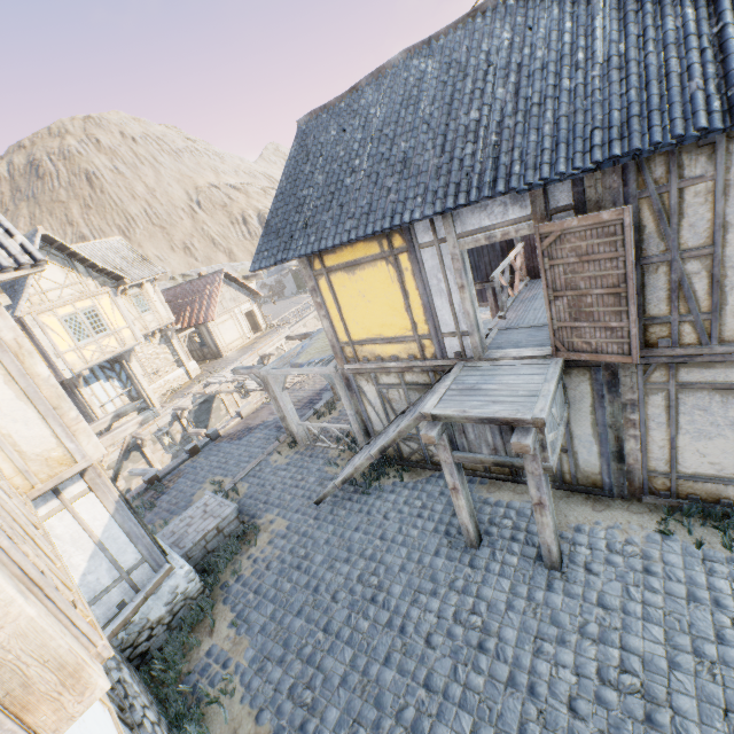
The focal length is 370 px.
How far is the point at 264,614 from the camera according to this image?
712 cm

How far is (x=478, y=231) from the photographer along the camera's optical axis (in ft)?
19.6

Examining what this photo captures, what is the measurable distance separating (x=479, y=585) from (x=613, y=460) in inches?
128

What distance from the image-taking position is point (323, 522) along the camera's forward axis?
884cm

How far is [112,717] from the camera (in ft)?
14.9

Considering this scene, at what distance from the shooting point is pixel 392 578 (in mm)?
6930

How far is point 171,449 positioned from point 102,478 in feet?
5.37

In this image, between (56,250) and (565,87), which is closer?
(565,87)

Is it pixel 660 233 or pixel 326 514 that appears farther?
pixel 326 514

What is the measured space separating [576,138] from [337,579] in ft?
27.0

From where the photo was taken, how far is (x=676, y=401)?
224 inches

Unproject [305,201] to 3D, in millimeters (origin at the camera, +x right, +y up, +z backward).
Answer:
(-1345, 3634, -8047)

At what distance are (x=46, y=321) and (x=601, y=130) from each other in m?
20.4

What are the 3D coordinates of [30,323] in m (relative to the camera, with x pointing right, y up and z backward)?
(-14.20, 1.81, -15.48)

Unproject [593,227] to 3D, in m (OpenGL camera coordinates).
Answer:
(3.02, 1.86, -4.89)

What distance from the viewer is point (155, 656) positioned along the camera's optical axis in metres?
6.93

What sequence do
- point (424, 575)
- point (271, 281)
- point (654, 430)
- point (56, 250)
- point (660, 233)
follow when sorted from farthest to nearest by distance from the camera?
point (271, 281), point (56, 250), point (424, 575), point (654, 430), point (660, 233)

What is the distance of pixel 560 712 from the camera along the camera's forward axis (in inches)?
179

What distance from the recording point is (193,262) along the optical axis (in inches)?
2682

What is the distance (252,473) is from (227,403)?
42.7ft

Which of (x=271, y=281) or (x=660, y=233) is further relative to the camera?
(x=271, y=281)

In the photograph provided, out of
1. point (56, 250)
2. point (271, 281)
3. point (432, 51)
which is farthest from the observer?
point (271, 281)

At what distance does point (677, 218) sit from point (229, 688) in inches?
372
